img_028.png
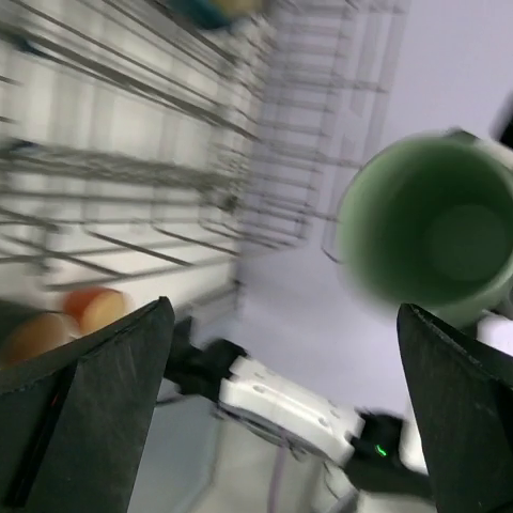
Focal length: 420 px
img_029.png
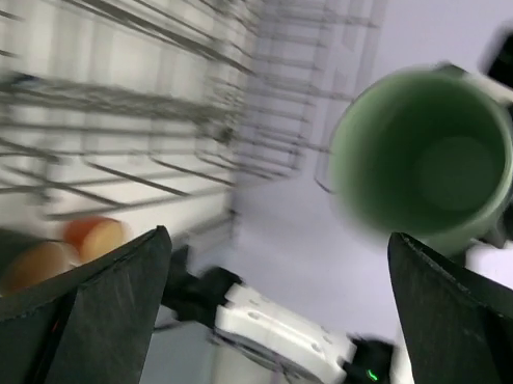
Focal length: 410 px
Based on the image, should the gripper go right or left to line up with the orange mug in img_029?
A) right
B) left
B)
